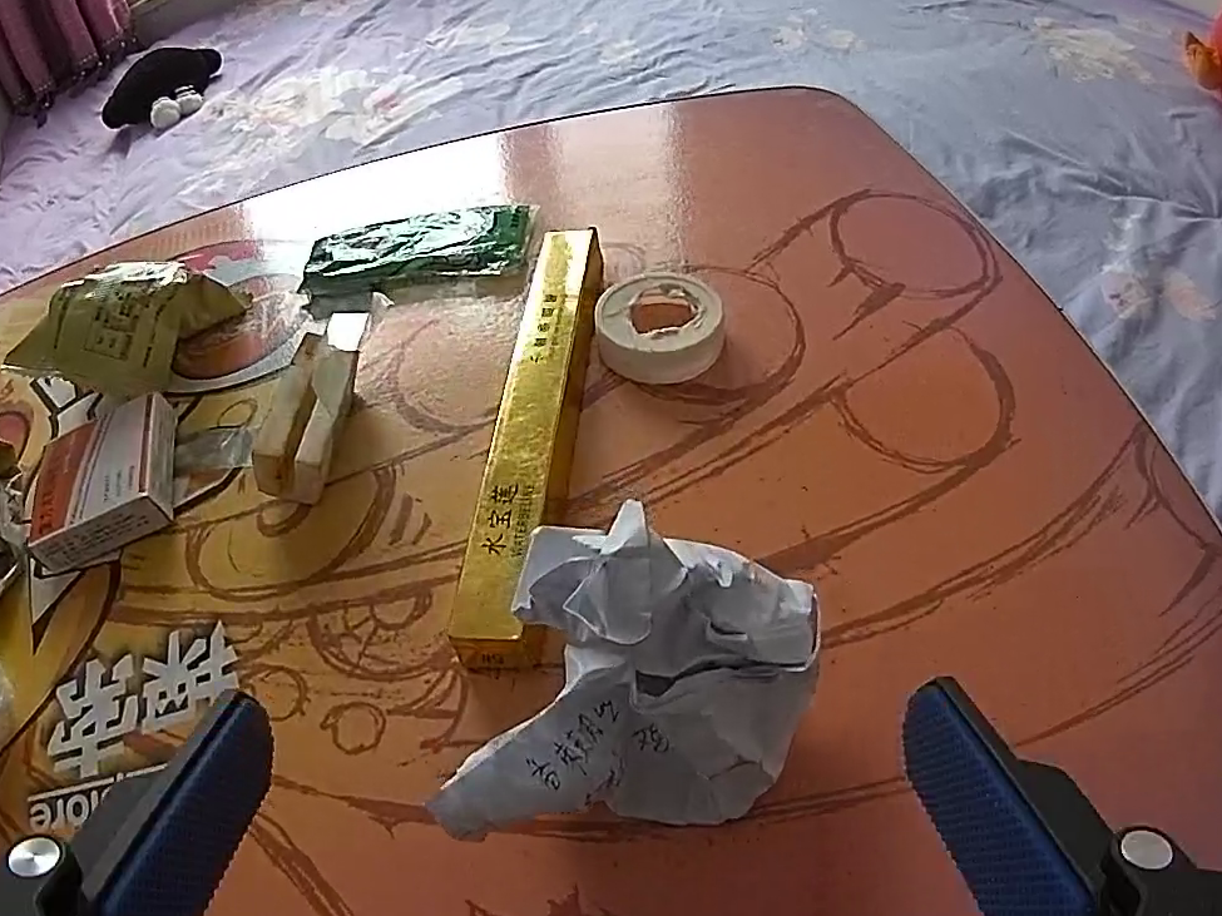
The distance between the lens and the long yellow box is 18.9 cm.
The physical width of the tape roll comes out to 3.8 cm.
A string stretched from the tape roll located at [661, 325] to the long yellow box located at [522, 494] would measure 7.3 cm.
